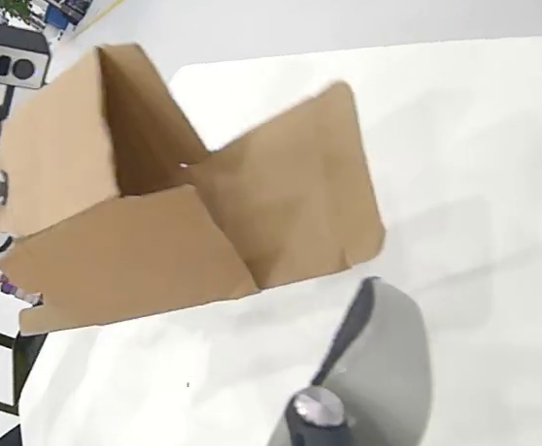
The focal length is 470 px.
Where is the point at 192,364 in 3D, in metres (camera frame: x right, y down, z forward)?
(-0.062, 0.114, 0.373)

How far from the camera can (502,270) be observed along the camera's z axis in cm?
23.7

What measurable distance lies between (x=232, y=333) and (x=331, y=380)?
0.899 feet

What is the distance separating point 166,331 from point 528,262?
290 millimetres

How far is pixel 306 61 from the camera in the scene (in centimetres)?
43.5

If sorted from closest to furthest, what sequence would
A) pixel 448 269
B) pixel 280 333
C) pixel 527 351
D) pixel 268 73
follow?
pixel 527 351
pixel 448 269
pixel 280 333
pixel 268 73

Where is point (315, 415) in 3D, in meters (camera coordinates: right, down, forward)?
(0.008, 0.033, 0.082)

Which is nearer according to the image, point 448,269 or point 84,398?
point 448,269

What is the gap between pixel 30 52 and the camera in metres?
0.320

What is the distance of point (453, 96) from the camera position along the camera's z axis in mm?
302

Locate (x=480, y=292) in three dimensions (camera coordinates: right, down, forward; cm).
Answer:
(9.4, 3.2, 23.9)

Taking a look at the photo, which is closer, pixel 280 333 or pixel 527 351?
pixel 527 351

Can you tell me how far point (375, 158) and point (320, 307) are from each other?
10.1 cm

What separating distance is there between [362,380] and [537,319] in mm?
158

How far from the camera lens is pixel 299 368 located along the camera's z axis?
295 millimetres

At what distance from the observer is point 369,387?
87 millimetres

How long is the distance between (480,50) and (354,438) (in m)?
0.273

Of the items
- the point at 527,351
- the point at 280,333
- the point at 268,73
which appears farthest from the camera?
the point at 268,73

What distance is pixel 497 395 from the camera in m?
0.213

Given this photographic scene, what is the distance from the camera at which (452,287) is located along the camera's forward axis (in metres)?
0.250

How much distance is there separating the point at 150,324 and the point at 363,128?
26.3 centimetres

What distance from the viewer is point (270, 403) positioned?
0.978ft
